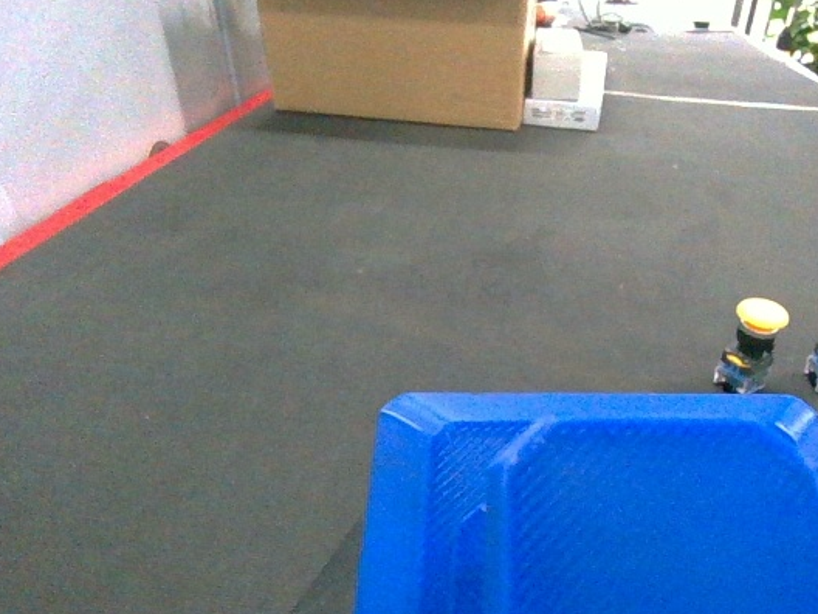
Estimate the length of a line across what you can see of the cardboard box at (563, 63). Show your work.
Real size ≈ 8.5 cm
Opposite edges: (534, 62), (582, 65)
Apparent size = √((582 − 534)² + (65 − 62)²) = 48 px
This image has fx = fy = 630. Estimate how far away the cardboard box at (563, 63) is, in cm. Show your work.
Distance = focal length × real size / apparent size = 630 × 8.5 / 48 = 111.6 cm
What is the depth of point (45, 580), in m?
0.369
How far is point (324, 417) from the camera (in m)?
0.493
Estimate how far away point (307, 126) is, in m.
1.109
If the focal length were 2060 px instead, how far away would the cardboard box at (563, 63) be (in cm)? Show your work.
Distance = focal length × real size / apparent size = 2060 × 8.5 / 48 = 364.8 cm
